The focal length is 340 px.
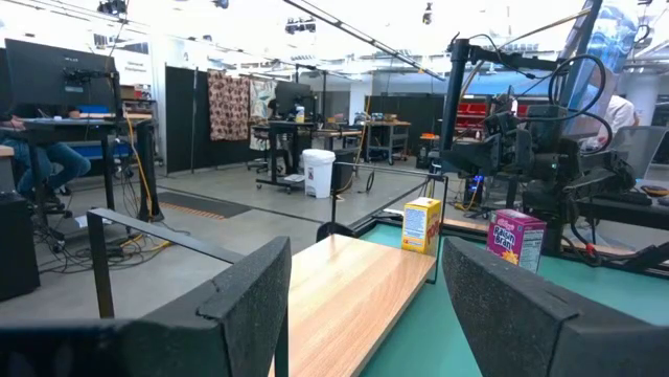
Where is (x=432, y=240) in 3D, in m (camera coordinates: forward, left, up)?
(0.589, -0.165, -0.084)

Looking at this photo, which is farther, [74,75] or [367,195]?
[367,195]

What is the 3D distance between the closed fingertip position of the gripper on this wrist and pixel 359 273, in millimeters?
389

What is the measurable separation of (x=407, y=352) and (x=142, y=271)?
229.4cm

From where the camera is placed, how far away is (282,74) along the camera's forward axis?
17.263 feet

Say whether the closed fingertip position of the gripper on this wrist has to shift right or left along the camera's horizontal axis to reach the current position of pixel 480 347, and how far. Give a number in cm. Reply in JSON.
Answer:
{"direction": "right", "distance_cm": 2.6}

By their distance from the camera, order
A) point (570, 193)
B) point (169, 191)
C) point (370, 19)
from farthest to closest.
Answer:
point (370, 19)
point (169, 191)
point (570, 193)

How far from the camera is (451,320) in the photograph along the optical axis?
45.6 cm

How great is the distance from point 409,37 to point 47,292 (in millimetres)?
4753

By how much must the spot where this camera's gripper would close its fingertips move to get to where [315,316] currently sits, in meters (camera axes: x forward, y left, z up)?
(0.268, 0.035, -0.120)

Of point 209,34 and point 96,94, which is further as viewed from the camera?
point 209,34

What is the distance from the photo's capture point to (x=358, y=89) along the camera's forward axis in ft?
17.08

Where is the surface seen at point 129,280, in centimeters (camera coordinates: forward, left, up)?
(209.5, 130.0, -55.1)

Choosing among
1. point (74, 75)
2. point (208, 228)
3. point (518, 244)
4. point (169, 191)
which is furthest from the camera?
point (169, 191)

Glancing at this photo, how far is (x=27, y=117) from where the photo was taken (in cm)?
224.9

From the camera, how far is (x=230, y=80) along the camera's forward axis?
4.74 m

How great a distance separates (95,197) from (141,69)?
1.99 meters

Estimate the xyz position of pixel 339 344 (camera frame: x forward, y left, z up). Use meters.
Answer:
(0.333, -0.002, -0.150)

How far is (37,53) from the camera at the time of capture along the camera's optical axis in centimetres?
206.6

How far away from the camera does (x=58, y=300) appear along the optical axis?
6.182ft

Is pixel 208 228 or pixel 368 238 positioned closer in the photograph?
pixel 368 238

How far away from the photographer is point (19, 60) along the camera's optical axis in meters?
2.01

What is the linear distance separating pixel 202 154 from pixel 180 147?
31.6cm

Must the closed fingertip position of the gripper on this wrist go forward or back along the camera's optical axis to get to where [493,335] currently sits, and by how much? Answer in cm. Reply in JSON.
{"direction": "back", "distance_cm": 3.2}

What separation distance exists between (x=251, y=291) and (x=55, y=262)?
299.1 cm

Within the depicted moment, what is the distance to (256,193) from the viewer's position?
384.7 centimetres

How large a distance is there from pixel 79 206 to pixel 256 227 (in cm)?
168.5
